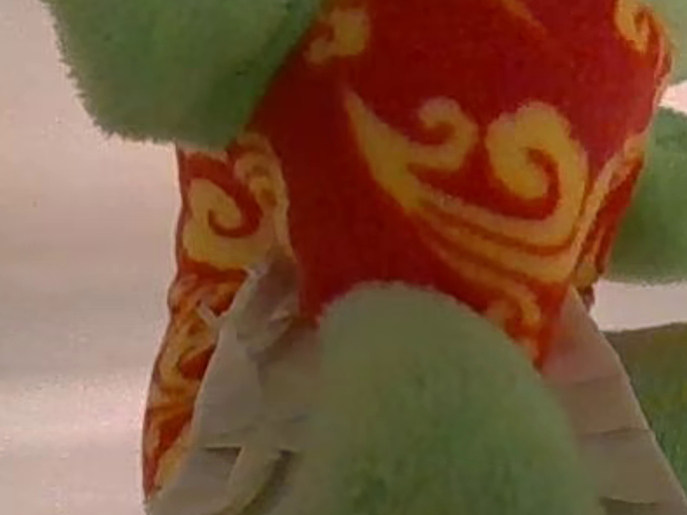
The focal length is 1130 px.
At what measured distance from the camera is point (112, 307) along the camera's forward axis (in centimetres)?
28.5

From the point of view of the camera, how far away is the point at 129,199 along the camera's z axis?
0.927 ft

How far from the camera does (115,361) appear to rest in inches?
11.29

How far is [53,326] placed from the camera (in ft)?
0.92

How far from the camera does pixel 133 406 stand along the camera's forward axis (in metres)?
0.29
